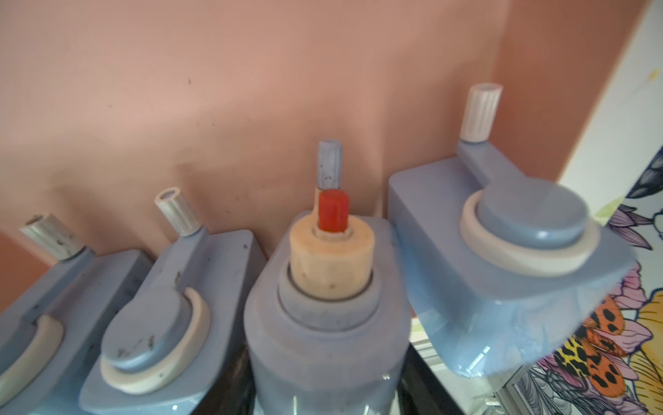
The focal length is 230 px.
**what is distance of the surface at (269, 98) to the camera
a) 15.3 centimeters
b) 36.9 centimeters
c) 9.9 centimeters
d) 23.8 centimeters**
c) 9.9 centimeters

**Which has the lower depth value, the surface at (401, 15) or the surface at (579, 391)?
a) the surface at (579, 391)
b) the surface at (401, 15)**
b) the surface at (401, 15)

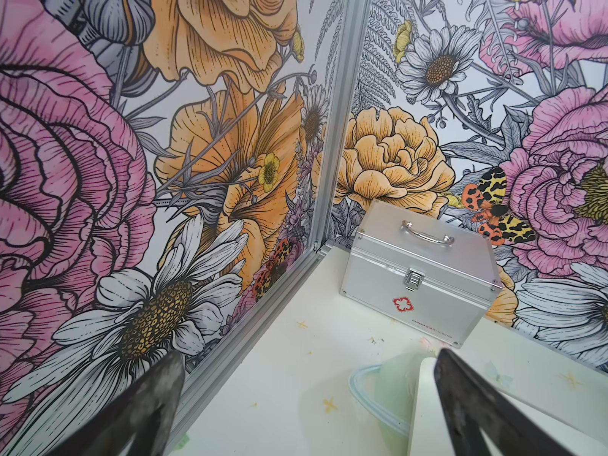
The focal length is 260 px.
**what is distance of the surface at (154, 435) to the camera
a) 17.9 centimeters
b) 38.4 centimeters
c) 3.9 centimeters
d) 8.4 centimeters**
d) 8.4 centimeters

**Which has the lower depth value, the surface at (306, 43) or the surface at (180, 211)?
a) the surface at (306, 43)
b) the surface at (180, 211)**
b) the surface at (180, 211)

